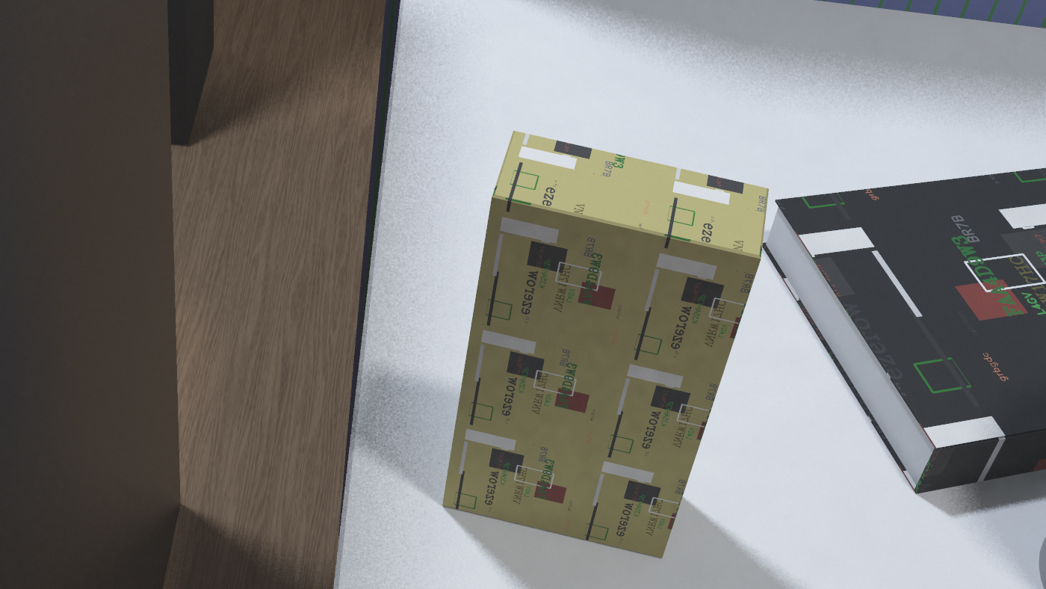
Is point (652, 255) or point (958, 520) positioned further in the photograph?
point (958, 520)

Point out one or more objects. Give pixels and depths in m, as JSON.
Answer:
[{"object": "box", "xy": [598, 339], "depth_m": 0.570}]

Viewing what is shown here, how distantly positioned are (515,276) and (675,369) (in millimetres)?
70

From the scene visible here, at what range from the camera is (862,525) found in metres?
0.676

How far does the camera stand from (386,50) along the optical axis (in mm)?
1015

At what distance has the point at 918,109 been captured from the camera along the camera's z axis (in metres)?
0.914

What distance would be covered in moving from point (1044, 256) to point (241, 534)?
0.809m

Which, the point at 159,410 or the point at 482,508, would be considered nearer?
the point at 482,508

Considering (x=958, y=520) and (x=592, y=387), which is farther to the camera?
(x=958, y=520)

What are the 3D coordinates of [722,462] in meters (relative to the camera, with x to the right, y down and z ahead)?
(0.090, 0.075, 0.691)

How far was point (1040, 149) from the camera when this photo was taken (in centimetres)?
90.1

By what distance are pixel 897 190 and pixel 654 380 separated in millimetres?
282

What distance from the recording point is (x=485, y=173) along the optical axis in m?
0.816

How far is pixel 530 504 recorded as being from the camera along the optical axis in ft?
2.099

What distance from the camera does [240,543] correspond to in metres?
1.354

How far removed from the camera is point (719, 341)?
1.833 feet

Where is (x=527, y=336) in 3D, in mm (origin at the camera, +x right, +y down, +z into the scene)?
(2, 16, 575)

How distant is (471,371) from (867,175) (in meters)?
0.354
